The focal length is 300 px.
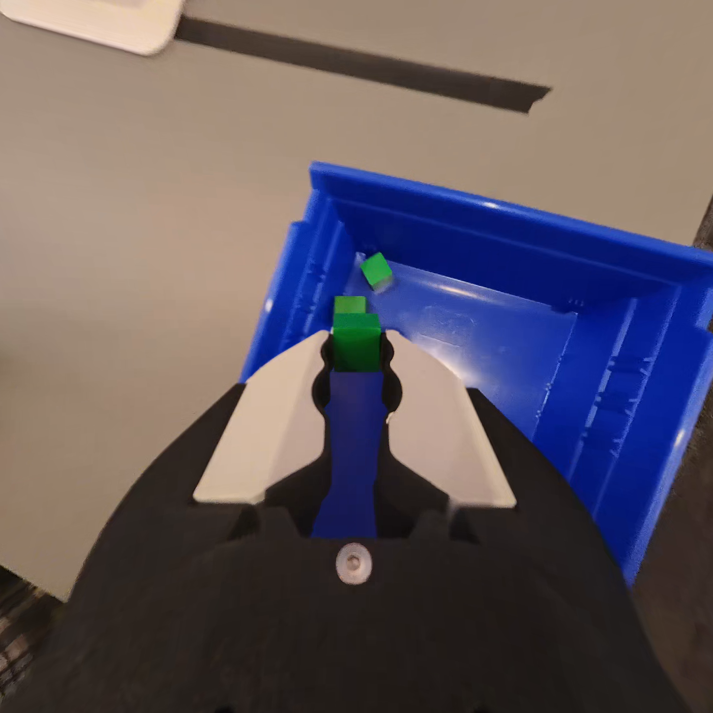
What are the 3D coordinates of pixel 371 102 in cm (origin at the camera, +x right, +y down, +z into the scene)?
(1.3, -22.2, 26.1)

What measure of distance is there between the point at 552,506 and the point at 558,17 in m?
0.367

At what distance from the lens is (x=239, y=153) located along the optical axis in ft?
0.922

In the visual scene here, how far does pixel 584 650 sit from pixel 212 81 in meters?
0.424

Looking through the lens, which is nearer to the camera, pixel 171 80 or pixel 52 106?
pixel 171 80

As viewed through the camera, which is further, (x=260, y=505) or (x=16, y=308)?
(x=16, y=308)

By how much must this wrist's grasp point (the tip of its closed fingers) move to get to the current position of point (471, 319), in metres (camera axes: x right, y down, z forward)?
(0.095, -0.021, 0.101)

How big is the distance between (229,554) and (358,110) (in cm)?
32.9

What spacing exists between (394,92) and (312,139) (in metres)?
0.080

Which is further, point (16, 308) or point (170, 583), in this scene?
point (16, 308)

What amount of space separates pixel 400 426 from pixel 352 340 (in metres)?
0.051

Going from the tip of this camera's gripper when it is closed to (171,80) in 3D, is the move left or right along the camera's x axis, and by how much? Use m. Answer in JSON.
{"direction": "left", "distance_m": 0.181}

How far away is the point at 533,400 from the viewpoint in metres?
0.237

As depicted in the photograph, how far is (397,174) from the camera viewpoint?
0.258 meters

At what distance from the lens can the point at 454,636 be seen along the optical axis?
42 mm

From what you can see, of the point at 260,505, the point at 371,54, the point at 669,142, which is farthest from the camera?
the point at 371,54

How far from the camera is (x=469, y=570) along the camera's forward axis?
0.049 metres

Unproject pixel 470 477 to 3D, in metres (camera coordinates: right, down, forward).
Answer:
(0.026, 0.027, 0.068)

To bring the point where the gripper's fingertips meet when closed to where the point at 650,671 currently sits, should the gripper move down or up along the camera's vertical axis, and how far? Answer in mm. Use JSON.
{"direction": "down", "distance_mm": 54}

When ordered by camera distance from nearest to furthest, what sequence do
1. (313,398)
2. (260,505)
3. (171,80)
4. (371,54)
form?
1. (260,505)
2. (313,398)
3. (371,54)
4. (171,80)

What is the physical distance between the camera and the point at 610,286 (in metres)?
0.180

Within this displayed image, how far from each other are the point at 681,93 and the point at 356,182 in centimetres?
27.0

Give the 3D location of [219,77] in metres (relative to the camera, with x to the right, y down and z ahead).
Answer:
(-0.130, -0.265, 0.284)

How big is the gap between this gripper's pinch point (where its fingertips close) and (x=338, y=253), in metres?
0.104

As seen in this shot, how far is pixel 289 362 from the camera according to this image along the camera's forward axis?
0.104 m

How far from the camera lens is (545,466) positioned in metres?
0.070

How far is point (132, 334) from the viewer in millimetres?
299
